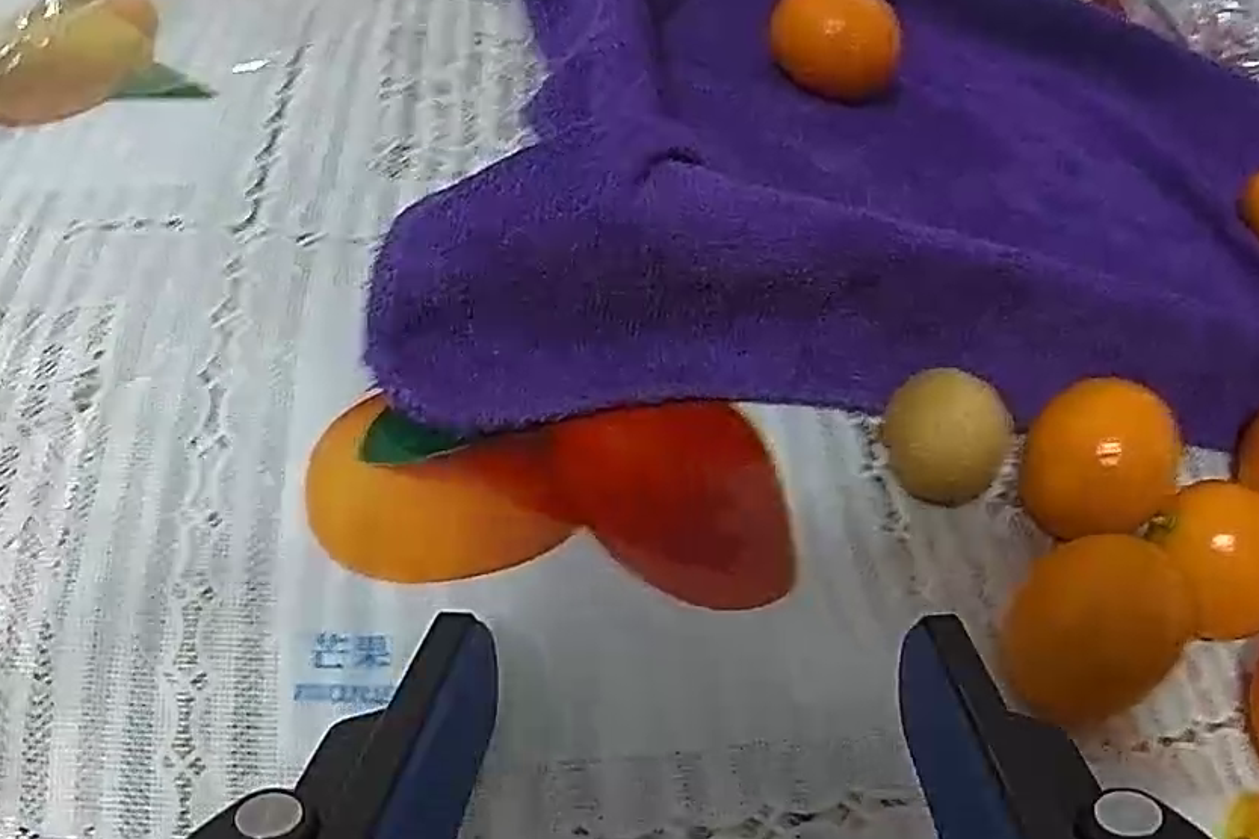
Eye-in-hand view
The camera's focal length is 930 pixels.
Between the small yellow-green fruit at [946, 422] and the purple towel at [1022, 218], the one more in the foreground is the small yellow-green fruit.
To fit around the small yellow-green fruit at [946, 422], the fingers should spread twenty-four millimetres.
